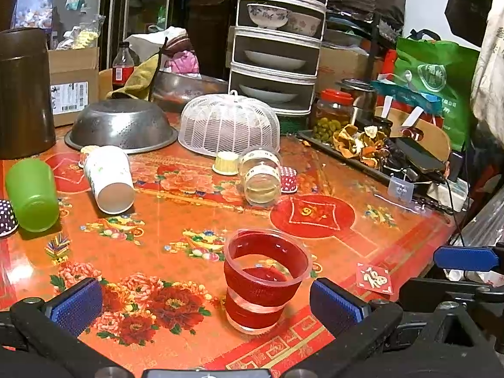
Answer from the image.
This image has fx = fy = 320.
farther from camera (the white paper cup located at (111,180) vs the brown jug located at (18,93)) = brown jug
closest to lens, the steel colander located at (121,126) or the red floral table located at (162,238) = red floral table
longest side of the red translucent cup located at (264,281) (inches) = 3.7
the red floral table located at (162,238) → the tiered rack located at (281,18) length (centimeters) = 59.1
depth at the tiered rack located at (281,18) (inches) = 25.3
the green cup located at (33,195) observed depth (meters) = 0.336
